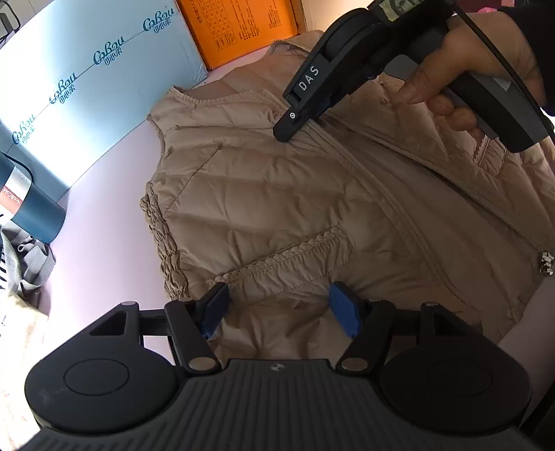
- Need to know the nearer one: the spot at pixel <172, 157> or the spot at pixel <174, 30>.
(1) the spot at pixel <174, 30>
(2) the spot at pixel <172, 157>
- 2
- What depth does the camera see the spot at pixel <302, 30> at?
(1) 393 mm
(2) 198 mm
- 1
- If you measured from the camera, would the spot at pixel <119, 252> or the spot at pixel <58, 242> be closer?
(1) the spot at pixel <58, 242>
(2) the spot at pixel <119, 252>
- 2
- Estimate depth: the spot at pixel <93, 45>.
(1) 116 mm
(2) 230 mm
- 2
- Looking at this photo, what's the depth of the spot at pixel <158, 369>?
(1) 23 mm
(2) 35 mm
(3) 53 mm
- 3
